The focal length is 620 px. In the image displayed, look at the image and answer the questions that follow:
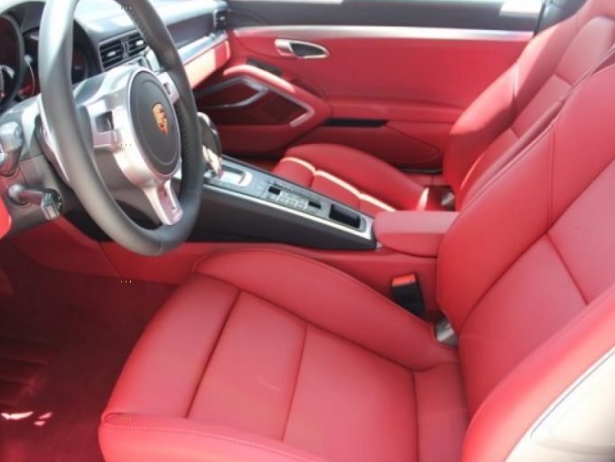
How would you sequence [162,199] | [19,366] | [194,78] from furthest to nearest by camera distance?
[194,78]
[19,366]
[162,199]

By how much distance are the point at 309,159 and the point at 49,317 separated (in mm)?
789

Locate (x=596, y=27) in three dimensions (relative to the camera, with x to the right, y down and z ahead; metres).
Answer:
(0.61, -0.43, 1.32)

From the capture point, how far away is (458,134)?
173 centimetres

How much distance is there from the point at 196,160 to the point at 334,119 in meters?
1.01

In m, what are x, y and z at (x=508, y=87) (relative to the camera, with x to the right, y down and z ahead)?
(0.53, -0.38, 1.65)

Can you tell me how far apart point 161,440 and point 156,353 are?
0.68 ft

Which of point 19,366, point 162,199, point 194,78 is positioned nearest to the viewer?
point 162,199

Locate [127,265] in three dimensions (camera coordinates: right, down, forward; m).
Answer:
(-0.39, 0.07, 1.33)

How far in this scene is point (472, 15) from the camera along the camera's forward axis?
185 centimetres

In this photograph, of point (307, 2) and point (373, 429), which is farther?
point (307, 2)

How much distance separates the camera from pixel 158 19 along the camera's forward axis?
1010 millimetres

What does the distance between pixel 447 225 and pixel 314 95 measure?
950 millimetres

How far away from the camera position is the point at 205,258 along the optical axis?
125cm

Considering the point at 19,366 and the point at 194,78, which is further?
the point at 194,78

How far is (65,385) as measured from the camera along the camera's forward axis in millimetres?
1386

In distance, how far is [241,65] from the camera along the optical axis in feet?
6.69

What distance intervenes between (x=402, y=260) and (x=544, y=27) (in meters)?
0.95

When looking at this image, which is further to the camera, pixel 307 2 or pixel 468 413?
pixel 307 2

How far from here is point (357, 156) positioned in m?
1.77

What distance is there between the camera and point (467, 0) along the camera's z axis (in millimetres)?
1831

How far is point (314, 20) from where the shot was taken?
1961 mm

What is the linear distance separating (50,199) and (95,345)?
638mm
